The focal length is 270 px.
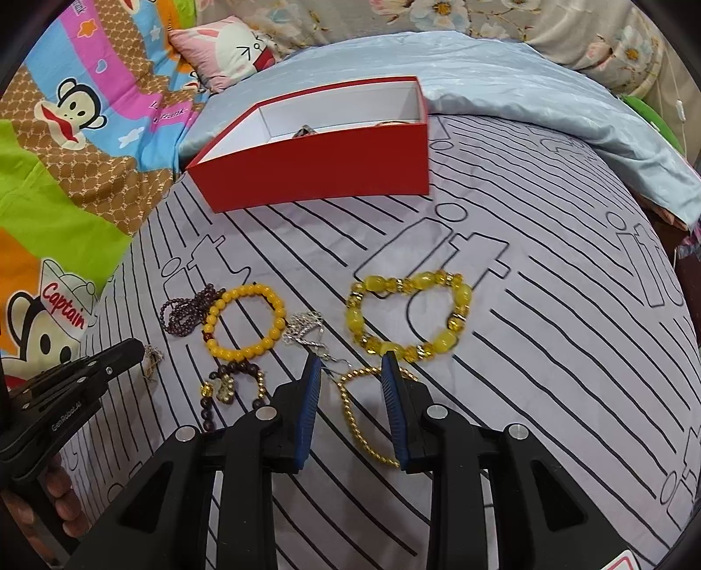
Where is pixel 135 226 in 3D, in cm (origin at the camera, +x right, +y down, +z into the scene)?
(-39.0, -12.3, 36.4)

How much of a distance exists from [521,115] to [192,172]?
416mm

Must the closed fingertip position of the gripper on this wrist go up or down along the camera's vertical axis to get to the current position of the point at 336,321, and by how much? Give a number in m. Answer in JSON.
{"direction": "up", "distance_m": 0.021}

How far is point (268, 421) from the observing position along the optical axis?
72 millimetres

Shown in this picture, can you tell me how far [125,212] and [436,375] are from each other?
0.542 metres

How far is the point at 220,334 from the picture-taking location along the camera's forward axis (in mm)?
180

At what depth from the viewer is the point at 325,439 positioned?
0.429 ft

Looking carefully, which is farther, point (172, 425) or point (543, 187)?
point (543, 187)

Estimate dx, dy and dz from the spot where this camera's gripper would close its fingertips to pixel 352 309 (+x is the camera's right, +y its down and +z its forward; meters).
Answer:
(-0.001, -0.028, 0.035)

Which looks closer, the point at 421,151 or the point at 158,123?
the point at 421,151

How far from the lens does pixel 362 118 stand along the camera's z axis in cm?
31.5

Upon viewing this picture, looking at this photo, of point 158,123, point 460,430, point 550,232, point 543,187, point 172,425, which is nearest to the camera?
point 460,430

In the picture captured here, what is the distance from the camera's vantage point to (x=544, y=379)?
0.120 metres

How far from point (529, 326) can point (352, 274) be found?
12.0cm

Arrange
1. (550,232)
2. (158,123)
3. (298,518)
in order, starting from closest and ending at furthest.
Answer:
(298,518) → (550,232) → (158,123)

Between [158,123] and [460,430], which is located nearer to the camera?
[460,430]

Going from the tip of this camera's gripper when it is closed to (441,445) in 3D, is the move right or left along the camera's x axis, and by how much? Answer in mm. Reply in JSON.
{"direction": "right", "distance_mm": 24}

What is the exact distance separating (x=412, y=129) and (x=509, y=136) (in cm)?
19.0

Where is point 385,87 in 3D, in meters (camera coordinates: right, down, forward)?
(0.043, -0.265, 0.272)

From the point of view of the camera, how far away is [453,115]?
294mm

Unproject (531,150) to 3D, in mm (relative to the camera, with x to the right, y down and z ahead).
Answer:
(207, -167, 230)

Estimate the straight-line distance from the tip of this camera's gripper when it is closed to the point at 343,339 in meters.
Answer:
0.033

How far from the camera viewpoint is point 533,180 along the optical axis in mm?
202

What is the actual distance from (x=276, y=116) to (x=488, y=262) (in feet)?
1.147

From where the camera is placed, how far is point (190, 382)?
163mm

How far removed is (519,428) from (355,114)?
0.381m

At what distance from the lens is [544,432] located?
4.10 inches
